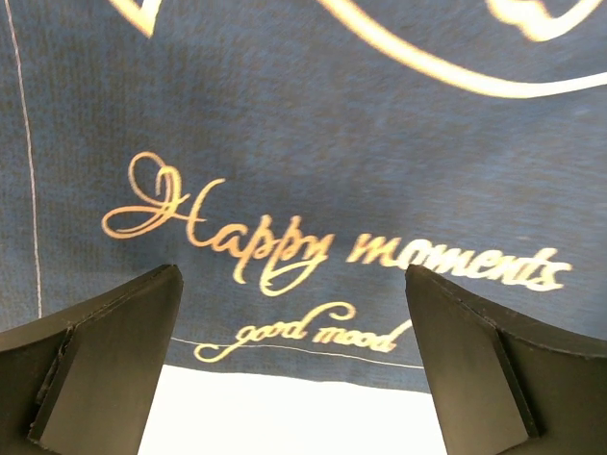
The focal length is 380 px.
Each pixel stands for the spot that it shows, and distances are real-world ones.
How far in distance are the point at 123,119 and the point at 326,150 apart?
7.1 centimetres

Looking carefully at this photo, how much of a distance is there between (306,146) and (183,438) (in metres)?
0.18

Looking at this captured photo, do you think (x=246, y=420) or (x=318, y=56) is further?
(x=246, y=420)

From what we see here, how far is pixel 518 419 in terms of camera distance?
71 millimetres

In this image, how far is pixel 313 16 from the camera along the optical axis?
11.7 cm

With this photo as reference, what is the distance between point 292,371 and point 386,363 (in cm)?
4.7

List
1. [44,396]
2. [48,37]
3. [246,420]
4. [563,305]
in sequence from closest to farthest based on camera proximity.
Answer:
[44,396], [48,37], [563,305], [246,420]

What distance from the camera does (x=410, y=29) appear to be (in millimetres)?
120

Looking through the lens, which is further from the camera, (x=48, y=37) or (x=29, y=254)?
(x=29, y=254)

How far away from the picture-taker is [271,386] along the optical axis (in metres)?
0.19

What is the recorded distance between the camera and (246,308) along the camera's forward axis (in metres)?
0.17

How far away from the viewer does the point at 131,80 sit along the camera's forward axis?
0.12 meters

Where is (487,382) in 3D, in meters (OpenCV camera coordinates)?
(0.041, 0.035, 0.083)

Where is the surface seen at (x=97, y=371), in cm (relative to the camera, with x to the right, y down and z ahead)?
(-5.1, 3.6, 9.2)

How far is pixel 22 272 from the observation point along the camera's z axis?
15.4cm

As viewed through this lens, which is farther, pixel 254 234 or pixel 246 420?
pixel 246 420

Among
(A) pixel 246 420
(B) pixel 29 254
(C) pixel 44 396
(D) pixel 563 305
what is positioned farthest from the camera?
(A) pixel 246 420

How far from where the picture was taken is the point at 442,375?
0.11 m

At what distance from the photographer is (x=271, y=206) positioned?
0.474ft

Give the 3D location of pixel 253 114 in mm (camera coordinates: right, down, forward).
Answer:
(-17, -38, 129)

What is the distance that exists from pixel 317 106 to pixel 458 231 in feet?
0.25

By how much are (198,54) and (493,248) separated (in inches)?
5.40

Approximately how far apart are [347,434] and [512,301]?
0.12m
